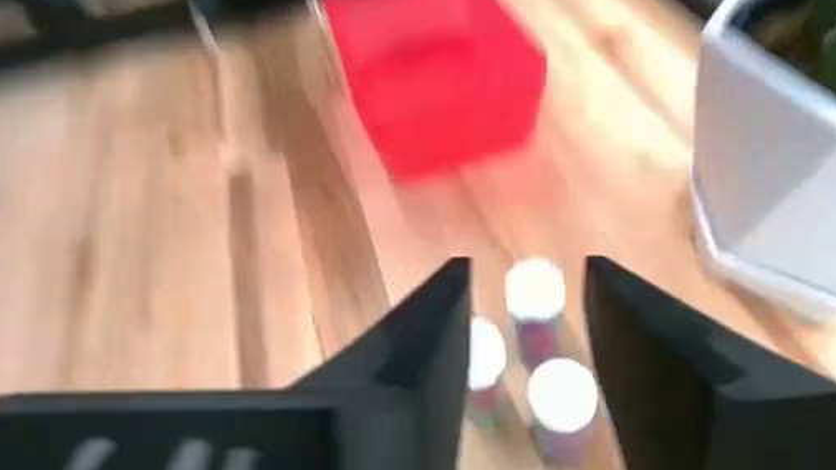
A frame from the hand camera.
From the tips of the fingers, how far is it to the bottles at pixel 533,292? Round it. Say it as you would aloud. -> five inches
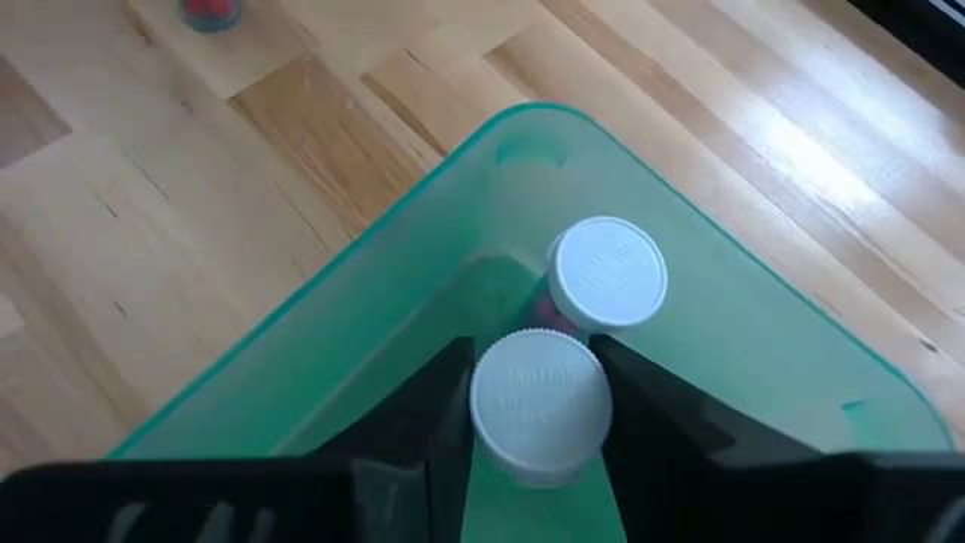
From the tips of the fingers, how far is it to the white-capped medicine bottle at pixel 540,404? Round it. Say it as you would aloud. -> one inch
